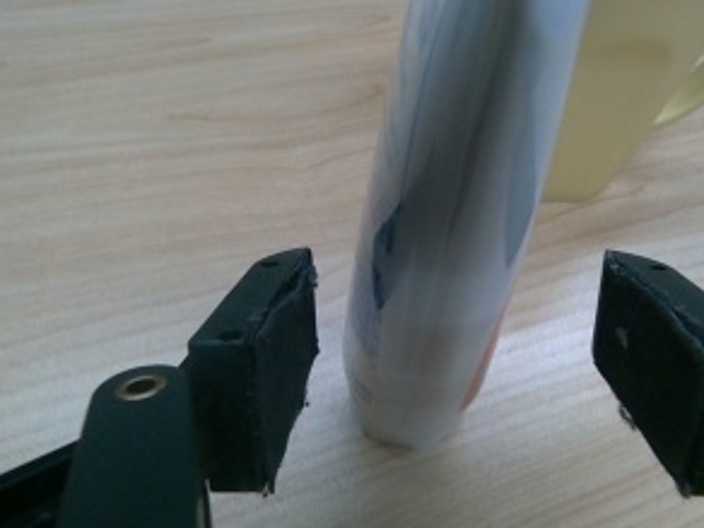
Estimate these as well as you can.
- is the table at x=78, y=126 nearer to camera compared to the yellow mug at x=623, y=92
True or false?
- false
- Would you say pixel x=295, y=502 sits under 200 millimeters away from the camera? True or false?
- true
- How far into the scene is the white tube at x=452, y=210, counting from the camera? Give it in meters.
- approx. 0.090 meters
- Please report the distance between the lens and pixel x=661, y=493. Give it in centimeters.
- approx. 14.6 centimeters
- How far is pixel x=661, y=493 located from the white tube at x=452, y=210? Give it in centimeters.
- approx. 12.1 centimeters
